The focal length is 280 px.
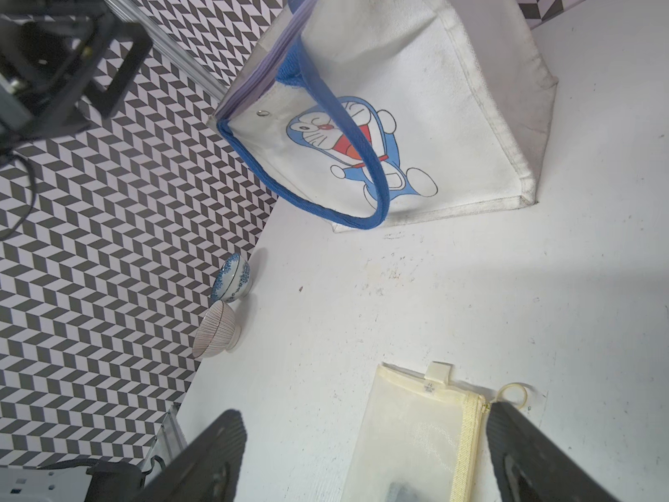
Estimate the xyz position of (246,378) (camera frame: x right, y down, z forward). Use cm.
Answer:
(-14.5, 20.1, 46.9)

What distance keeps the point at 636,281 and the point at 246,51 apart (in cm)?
76.5

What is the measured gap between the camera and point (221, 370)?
1.796 feet

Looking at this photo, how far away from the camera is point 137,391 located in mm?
623

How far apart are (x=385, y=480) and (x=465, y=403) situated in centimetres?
9.7

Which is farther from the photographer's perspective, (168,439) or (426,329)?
(168,439)

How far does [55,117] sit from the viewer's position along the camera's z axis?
20.1cm

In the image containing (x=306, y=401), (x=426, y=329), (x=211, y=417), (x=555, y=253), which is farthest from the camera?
(x=211, y=417)

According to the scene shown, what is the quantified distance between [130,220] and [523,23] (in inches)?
28.54

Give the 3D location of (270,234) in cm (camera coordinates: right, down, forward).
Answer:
(-15.2, -3.5, 69.6)

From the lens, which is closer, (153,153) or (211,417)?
(211,417)

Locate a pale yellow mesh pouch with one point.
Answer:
(417, 435)

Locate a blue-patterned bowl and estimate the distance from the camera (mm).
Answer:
[232,278], 596 mm

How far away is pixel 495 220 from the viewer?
280mm

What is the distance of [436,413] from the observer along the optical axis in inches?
9.05

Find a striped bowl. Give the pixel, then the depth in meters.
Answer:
[216, 331], 0.511 meters

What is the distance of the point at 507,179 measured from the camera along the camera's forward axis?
25.9 centimetres

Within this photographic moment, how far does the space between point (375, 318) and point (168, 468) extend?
0.915 ft

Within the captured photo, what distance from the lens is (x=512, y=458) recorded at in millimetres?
70

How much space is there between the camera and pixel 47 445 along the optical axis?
53.7 centimetres
